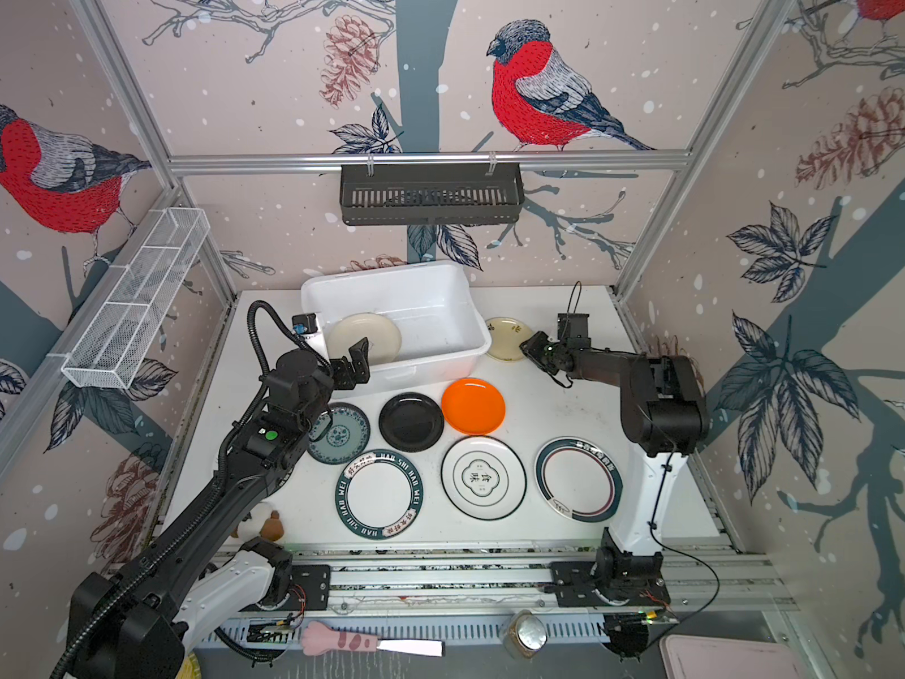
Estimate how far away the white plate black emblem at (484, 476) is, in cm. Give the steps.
Edge pixels: (453, 506), (514, 446)
Real size ≈ 18.6 cm
Size in the image = √((514 - 453)² + (506 - 446)²) = 86 px
Focal length ≈ 410 px
Distance from the camera = focal length × real size / size in the image = 410 × 18.6 / 86 = 88.7 cm
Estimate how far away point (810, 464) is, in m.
0.678
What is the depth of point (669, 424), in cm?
55.8
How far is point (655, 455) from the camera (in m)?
0.580
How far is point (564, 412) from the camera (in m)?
0.987
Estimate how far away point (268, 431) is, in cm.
56.6
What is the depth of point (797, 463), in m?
0.701
